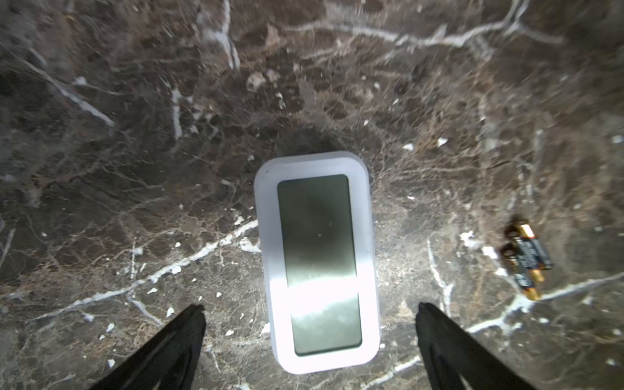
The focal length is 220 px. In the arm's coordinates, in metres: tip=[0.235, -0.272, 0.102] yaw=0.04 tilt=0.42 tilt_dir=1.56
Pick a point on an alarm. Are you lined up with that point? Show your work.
Alarm: pixel (317, 263)
Spot straight below the gripper: (304, 268)
Offset right in the picture ≈ 0.009 m
Offset up in the picture ≈ 0.003 m
Picture right, in the arm's axes = (cos(yaw), sin(yaw)) = (cos(0.04), sin(0.04)) = (0.999, 0.040)
Picture up, in the arm's axes = (-sin(yaw), cos(yaw)) = (-0.040, 0.999)
Move = offset right · picture right + offset up · picture up = 0.009 · (0.999, 0.040) + 0.003 · (-0.040, 0.999) = (0.009, 0.003) m
Target = tip + move = (0.235, -0.272) + (0.009, 0.003) = (0.244, -0.269) m
Distance to move = √(0.009² + 0.003²) = 0.009 m
Lined up (within 0.02 m)? 0.009 < 0.02, so yes
